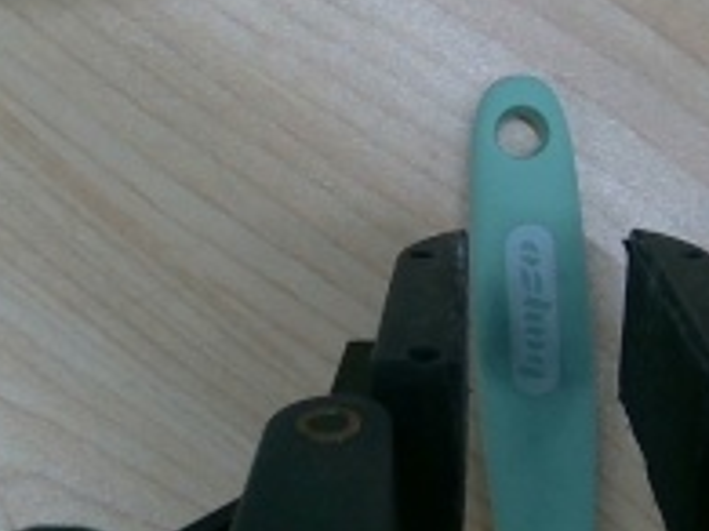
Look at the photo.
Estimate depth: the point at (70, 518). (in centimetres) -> 13.2 centimetres
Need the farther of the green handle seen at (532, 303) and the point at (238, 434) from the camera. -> The point at (238, 434)
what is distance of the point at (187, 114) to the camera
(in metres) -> 0.128 metres
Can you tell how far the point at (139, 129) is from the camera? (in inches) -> 5.1 inches
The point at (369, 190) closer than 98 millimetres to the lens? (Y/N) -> N
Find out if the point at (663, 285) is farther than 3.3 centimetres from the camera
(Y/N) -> Y
